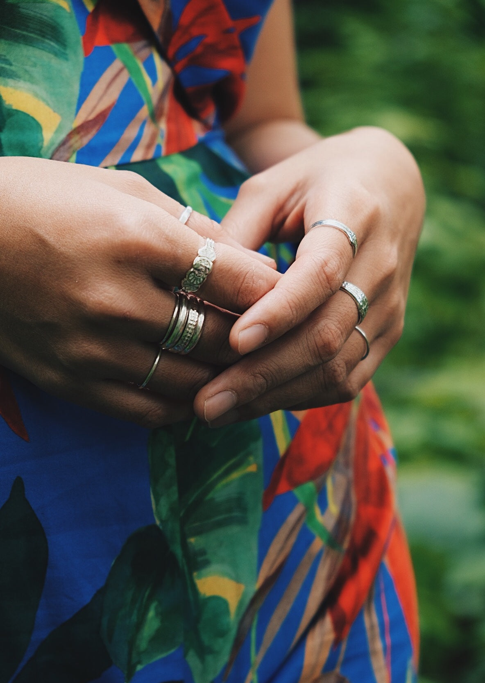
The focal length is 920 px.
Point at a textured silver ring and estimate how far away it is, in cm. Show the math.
Position in the image: (197, 329)
Endpoints: (186, 355), (203, 301)
Apparent span = √((203 − 186)² + (355 − 301)²) = 57 px
True span ≈ 1.8 cm
Distance from the camera = focal length × true span / apparent span = 920 × 1.8 / 57 = 29.1 cm
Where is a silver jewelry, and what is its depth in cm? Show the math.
Position in the image: (178, 322)
Endpoints: (168, 350), (186, 296)
Apparent span = √((186 − 168)² + (350 − 296)²) = 57 px
True span ≈ 1.8 cm
Distance from the camera = focal length × true span / apparent span = 920 × 1.8 / 57 = 29.1 cm
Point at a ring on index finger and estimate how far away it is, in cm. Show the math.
Position in the image: (338, 227)
Endpoints: (316, 221), (358, 243)
Apparent span = √((358 − 316)² + (243 − 221)²) = 47 px
True span ≈ 1.6 cm
Distance from the camera = focal length × true span / apparent span = 920 × 1.6 / 47 = 31.3 cm
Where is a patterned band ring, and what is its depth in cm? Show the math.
Position in the image: (191, 325)
Endpoints: (182, 355), (198, 297)
Apparent span = √((198 − 182)² + (355 − 297)²) = 60 px
True span ≈ 1.9 cm
Distance from the camera = focal length × true span / apparent span = 920 × 1.9 / 60 = 29.1 cm
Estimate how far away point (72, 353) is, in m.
0.289
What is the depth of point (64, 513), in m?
0.310
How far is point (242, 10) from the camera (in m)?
0.392
